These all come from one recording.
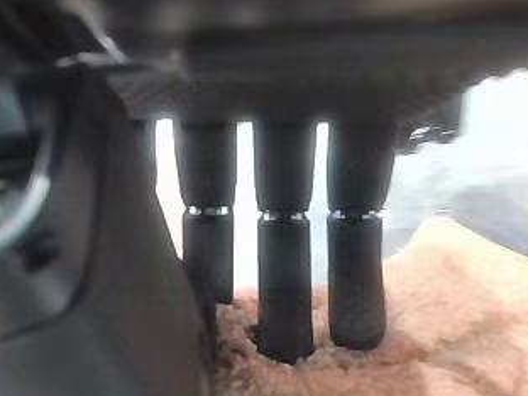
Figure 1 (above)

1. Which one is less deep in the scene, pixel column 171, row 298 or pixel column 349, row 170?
Pixel column 171, row 298.
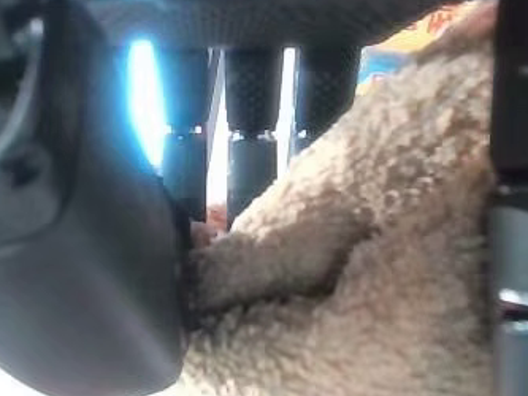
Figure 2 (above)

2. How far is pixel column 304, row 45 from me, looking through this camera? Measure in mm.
Estimated at 87 millimetres.
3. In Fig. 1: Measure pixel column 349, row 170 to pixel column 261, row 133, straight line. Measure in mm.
Just about 22 millimetres.
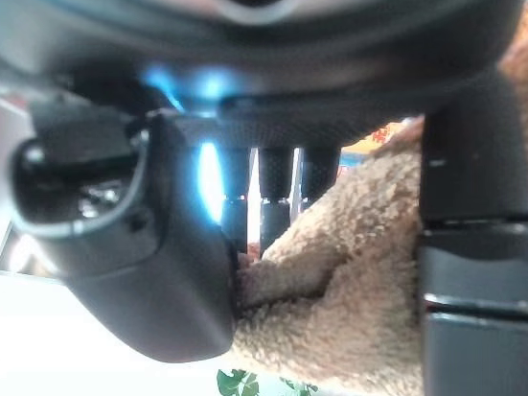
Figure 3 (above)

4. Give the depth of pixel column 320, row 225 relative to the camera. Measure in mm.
About 88 millimetres.
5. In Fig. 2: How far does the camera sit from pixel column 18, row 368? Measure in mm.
Somewhere near 76 millimetres.
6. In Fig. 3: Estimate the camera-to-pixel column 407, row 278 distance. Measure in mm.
Maybe 74 millimetres.
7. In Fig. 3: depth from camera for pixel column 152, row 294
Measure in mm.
61 millimetres.
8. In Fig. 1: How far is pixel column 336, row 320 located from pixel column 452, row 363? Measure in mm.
Straight line: 31 millimetres.
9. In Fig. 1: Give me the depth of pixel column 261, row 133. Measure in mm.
Roughly 116 millimetres.
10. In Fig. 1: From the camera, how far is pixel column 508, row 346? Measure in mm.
The camera is 131 millimetres from pixel column 508, row 346.
